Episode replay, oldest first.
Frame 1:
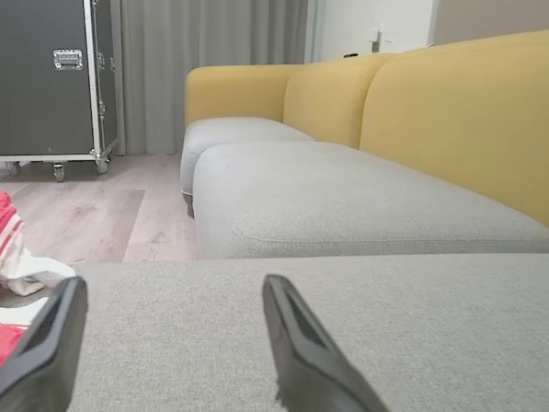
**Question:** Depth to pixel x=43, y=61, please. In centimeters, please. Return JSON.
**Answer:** {"result_cm": 240}

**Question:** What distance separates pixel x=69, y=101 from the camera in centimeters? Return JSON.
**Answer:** {"result_cm": 249}

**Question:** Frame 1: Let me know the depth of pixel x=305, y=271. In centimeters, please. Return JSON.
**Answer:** {"result_cm": 49}

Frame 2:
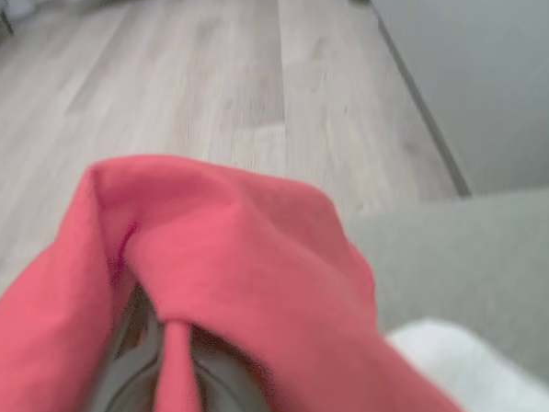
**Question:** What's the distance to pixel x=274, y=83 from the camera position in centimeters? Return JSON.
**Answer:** {"result_cm": 134}

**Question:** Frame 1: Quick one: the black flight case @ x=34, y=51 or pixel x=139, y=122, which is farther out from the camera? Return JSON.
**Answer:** {"result": "pixel x=139, y=122"}

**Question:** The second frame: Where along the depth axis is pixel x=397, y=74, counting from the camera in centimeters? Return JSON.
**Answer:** {"result_cm": 125}

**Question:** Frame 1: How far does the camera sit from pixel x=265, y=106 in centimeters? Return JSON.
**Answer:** {"result_cm": 300}

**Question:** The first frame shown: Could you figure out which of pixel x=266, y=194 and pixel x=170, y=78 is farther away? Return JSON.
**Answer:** {"result": "pixel x=170, y=78"}

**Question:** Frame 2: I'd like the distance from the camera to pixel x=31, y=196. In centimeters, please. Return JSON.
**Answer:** {"result_cm": 112}

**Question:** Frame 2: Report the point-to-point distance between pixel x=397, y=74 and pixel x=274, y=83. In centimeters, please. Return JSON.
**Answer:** {"result_cm": 32}

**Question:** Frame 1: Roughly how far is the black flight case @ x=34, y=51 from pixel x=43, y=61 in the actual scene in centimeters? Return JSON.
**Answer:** {"result_cm": 7}

